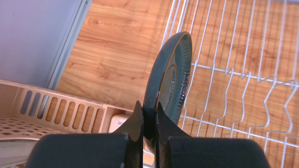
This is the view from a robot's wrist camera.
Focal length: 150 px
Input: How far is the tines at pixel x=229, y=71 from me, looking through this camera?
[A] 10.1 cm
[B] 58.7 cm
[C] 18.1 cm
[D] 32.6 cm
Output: [D] 32.6 cm
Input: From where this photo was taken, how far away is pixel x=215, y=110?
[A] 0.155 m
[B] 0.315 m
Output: [B] 0.315 m
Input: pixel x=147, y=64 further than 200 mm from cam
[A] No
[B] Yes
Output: [B] Yes
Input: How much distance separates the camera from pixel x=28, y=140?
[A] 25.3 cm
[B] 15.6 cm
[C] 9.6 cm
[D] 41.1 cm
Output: [A] 25.3 cm
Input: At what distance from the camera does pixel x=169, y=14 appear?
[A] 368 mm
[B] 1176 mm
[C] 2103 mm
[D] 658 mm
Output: [A] 368 mm
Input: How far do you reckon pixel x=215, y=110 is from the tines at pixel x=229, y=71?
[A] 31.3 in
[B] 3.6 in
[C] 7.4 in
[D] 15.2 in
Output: [B] 3.6 in
